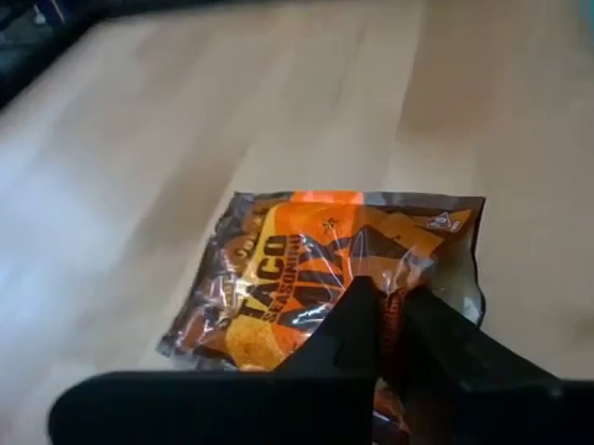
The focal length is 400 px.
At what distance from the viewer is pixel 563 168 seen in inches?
6.96

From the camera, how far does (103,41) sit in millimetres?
447

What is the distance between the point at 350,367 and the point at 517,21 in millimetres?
290

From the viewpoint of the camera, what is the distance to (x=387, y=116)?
23.7 centimetres

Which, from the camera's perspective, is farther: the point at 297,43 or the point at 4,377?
the point at 297,43

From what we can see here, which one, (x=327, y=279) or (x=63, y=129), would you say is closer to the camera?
(x=327, y=279)

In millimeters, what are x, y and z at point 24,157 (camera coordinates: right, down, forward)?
(-214, -51, 336)

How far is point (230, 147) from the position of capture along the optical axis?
264 mm

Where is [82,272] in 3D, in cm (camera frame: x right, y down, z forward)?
(-11.9, 2.8, 23.4)

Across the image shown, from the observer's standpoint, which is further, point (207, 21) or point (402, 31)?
point (207, 21)

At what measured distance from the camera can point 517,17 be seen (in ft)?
0.852

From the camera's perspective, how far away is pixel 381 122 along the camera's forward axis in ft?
0.773

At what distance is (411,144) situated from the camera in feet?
0.712

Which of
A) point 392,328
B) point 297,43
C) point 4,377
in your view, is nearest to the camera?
point 392,328

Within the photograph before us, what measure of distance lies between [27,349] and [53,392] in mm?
35

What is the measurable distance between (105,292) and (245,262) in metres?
0.117

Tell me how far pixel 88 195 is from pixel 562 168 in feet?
0.922

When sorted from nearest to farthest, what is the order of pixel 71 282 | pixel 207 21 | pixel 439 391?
pixel 439 391
pixel 71 282
pixel 207 21

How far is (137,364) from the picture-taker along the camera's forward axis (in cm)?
18.5

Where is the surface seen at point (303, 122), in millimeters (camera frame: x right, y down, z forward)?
(5, -64, 258)

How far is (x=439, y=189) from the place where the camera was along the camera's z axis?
0.630 feet

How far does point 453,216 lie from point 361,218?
26mm

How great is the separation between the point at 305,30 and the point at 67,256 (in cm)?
24.5
